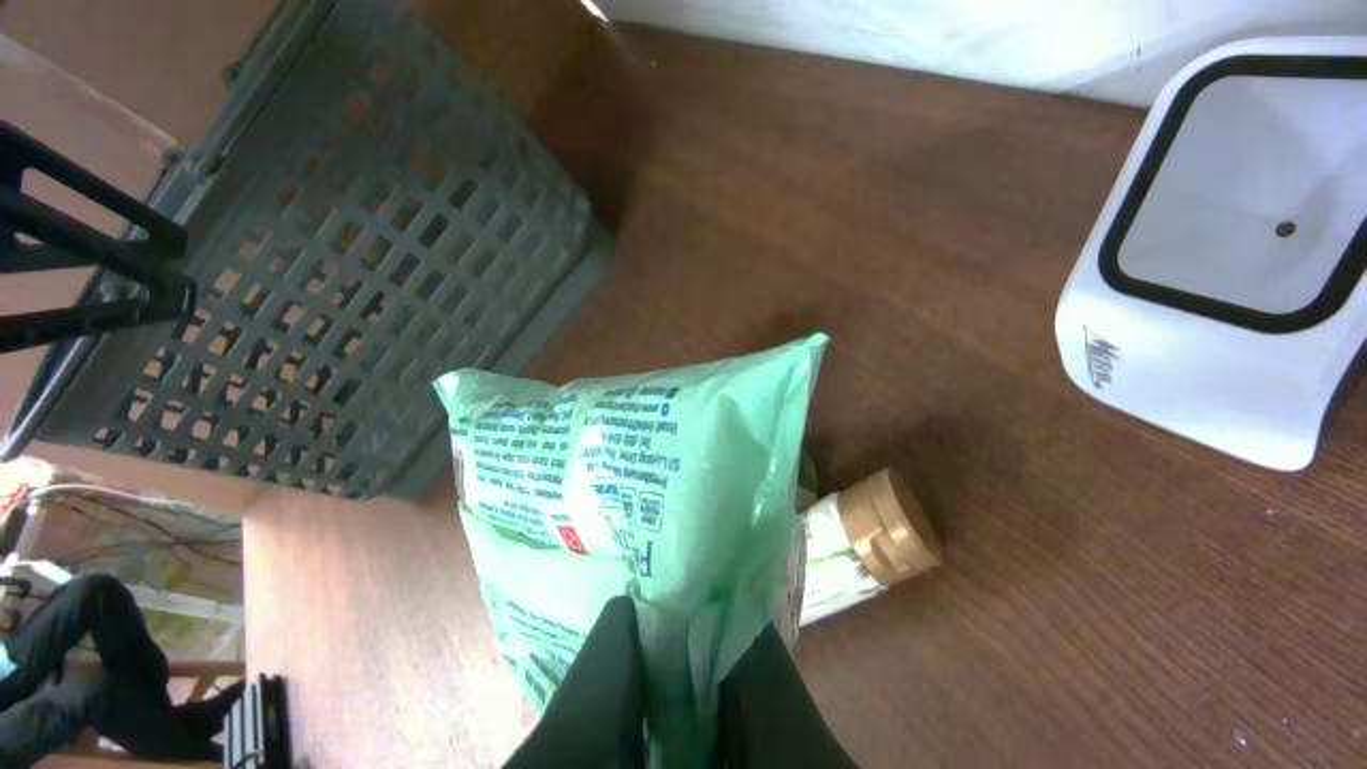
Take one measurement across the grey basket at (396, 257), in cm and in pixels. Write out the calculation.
Real span ≈ 35.3 cm
Edges: (216, 471), (479, 82)
Span in the image = sqrt((479 - 216)^2 + (471 - 82)^2) = 470 px
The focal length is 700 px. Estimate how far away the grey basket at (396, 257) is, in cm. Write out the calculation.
Depth = focal length * real span / span in the image = 700 * 35.3 / 470 = 52.6 cm
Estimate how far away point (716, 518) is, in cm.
8.3
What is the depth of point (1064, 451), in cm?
30.3
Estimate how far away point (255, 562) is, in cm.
82.1
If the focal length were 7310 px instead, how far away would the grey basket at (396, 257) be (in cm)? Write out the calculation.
Depth = focal length * real span / span in the image = 7310 * 35.3 / 470 = 549.0 cm
